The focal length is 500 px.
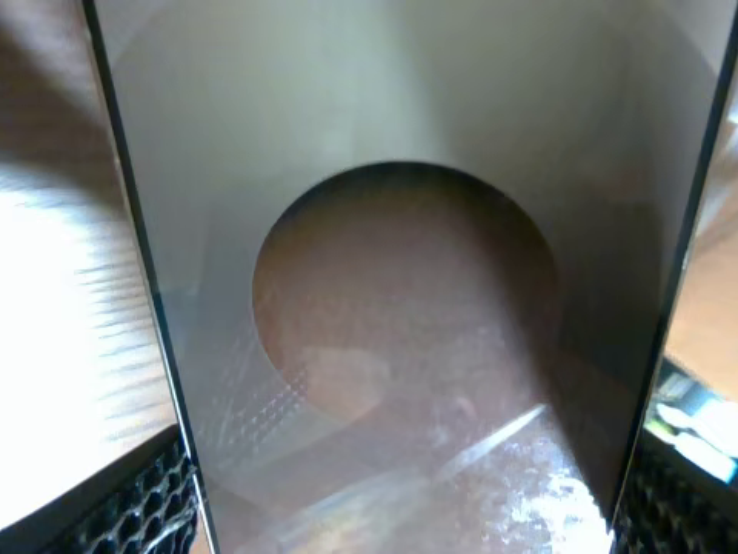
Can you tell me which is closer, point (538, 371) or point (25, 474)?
point (538, 371)

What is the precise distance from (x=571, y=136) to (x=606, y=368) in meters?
0.04

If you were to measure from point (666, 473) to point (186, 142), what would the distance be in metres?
0.09

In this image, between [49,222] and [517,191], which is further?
[49,222]

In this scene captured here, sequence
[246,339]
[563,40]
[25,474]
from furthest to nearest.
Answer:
[25,474] > [246,339] > [563,40]

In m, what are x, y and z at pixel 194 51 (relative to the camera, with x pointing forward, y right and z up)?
(0.071, -0.024, 0.031)

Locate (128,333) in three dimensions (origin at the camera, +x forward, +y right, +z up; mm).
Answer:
(134, -62, -15)

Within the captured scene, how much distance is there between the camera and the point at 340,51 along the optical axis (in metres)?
0.07

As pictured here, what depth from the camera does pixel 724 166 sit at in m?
0.40

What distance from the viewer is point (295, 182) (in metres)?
0.08

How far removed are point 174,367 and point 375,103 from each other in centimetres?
5.7

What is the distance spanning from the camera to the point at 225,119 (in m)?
0.07

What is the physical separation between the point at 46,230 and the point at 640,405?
11.9 cm

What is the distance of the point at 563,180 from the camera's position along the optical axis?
7.1cm

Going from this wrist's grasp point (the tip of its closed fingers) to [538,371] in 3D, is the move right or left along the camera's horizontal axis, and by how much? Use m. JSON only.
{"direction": "right", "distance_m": 0.022}

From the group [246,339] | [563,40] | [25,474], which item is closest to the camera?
[563,40]

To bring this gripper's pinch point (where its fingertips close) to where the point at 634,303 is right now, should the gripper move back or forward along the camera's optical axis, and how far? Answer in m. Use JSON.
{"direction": "back", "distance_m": 0.017}

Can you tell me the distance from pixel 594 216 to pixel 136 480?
8.2 cm

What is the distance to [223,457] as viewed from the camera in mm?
96

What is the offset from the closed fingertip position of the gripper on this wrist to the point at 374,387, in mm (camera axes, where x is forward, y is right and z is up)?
(-6, -6, 14)

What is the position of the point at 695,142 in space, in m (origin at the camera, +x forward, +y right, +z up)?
(0.068, 0.047, 0.019)

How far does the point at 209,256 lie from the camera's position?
0.08 metres

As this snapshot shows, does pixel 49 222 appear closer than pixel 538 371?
No

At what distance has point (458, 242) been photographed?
0.08m

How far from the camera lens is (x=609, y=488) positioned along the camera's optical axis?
9.0 centimetres

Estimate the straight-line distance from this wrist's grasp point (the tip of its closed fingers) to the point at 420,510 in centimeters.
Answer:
1.3

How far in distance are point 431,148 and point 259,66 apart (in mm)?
26
